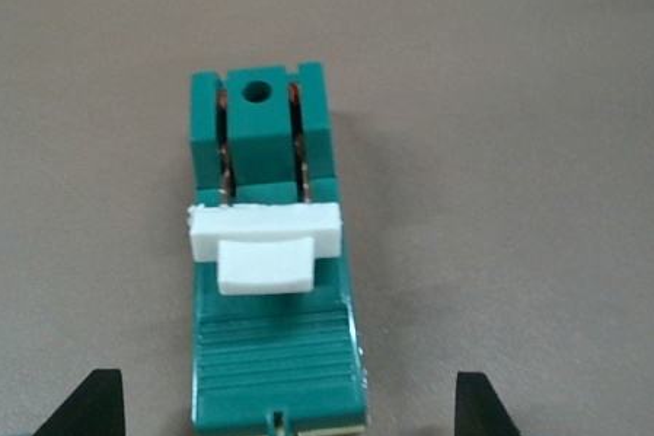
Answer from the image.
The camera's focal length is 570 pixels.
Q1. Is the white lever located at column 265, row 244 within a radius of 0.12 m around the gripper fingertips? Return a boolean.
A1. true

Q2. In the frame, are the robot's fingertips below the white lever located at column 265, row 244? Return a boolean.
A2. true

